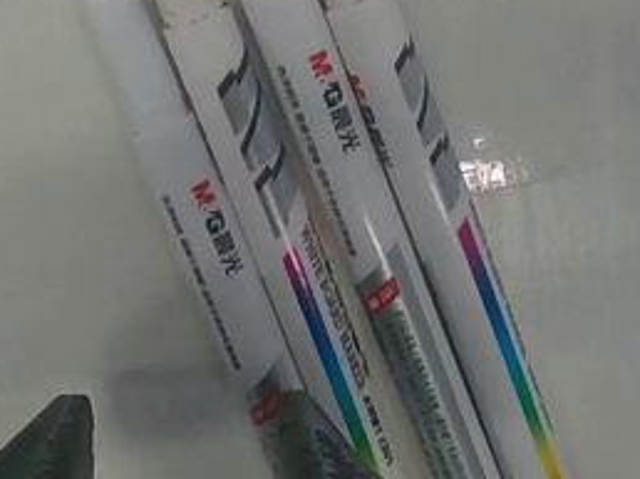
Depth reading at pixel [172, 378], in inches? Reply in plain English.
It's roughly 6.2 in from the lens.

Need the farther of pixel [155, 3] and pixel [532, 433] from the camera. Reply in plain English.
Pixel [532, 433] is further.

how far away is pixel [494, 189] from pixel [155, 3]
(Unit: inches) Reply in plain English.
Somewhere around 2.3 in.

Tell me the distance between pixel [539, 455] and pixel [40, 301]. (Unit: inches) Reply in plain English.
It comes to 3.4 in.

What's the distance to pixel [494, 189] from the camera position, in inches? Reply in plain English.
6.0 in from the camera.

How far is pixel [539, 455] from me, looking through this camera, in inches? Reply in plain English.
Estimated at 6.4 in.

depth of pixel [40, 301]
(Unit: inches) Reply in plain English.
Pixel [40, 301] sits about 5.9 in away.

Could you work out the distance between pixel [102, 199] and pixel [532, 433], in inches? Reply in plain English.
Roughly 3.1 in in a straight line.

